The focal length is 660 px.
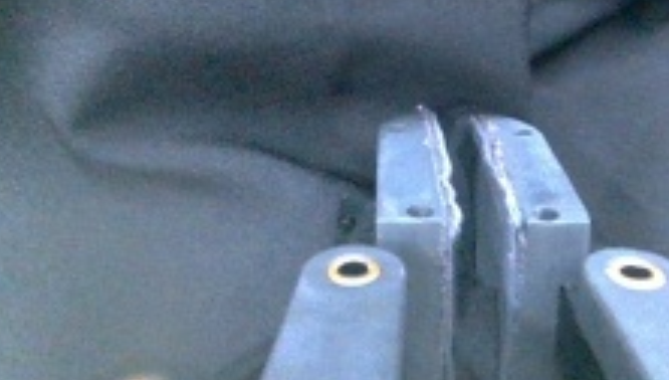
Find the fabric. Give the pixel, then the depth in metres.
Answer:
(137,70), 0.107 metres

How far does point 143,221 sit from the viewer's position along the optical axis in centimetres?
11.5

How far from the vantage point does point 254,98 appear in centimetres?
11.4

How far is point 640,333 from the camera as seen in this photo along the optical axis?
59 millimetres

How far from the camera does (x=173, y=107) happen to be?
0.114 metres

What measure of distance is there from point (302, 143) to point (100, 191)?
0.035m

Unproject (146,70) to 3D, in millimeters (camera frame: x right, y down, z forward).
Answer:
(-30, -19, 107)

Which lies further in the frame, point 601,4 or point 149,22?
point 601,4

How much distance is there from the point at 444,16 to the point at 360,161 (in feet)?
0.099

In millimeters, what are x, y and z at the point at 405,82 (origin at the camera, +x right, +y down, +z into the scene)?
(13, -19, 114)

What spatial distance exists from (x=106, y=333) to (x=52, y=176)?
0.028m

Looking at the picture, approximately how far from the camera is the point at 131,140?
11.6cm

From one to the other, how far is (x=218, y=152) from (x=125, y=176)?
16mm

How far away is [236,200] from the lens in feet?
0.381

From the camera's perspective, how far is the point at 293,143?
11.9cm

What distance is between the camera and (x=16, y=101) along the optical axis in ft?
0.373

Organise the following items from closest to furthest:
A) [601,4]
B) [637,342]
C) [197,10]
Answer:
1. [637,342]
2. [197,10]
3. [601,4]

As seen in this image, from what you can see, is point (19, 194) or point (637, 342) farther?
point (19, 194)
